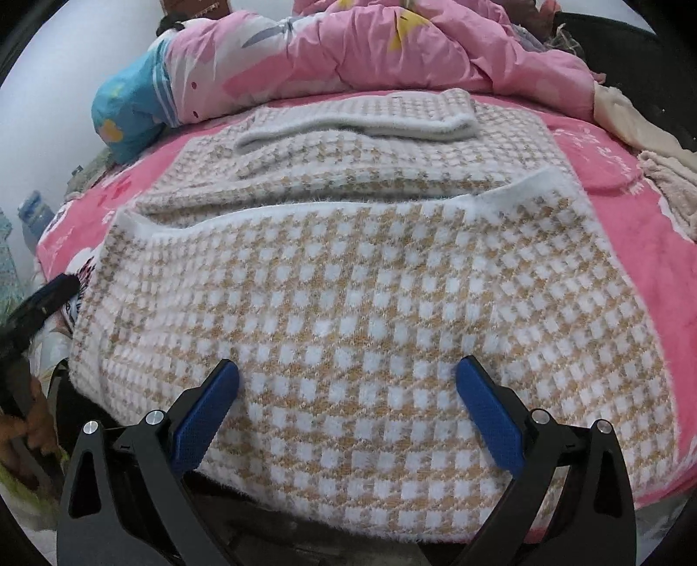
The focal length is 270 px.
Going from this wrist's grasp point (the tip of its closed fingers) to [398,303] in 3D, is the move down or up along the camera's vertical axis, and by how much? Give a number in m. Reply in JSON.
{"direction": "up", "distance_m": 0.030}

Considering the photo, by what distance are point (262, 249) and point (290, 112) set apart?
0.696 feet

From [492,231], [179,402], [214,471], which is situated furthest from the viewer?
[492,231]

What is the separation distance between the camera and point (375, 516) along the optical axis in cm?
7.9

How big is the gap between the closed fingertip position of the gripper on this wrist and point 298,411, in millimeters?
38

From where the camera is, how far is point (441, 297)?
116 mm

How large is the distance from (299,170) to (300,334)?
111 millimetres

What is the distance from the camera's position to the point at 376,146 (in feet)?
0.57

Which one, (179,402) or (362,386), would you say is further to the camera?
(362,386)

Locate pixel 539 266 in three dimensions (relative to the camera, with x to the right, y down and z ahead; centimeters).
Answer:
(10.4, -1.2, 11.5)

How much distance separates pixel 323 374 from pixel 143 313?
14.1cm

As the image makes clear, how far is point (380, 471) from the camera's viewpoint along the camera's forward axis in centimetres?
8.7

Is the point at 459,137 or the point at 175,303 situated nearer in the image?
the point at 175,303

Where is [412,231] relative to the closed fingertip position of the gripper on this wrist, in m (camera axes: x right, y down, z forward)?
(0.033, -0.065, 0.000)

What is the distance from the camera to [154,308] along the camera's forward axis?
0.15m

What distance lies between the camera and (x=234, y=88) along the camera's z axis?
0.43 meters

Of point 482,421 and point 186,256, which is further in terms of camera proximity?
point 186,256

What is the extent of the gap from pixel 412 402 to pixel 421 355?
2.0 cm

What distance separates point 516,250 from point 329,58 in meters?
0.50

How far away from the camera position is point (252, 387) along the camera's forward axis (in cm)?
10.6

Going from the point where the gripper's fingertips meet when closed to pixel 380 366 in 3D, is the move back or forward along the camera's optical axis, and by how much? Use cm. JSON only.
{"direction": "back", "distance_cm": 2.5}

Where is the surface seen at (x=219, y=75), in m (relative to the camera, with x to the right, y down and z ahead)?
(-0.269, -0.459, 0.393)

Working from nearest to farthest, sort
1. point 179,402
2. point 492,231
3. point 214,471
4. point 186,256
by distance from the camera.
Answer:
point 179,402 → point 214,471 → point 492,231 → point 186,256

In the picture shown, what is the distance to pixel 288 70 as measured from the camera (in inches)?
15.21

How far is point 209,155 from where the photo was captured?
245 millimetres

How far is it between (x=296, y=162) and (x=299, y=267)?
0.338 ft

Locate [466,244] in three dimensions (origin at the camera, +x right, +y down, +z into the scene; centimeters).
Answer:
(6.2, -2.3, 12.6)
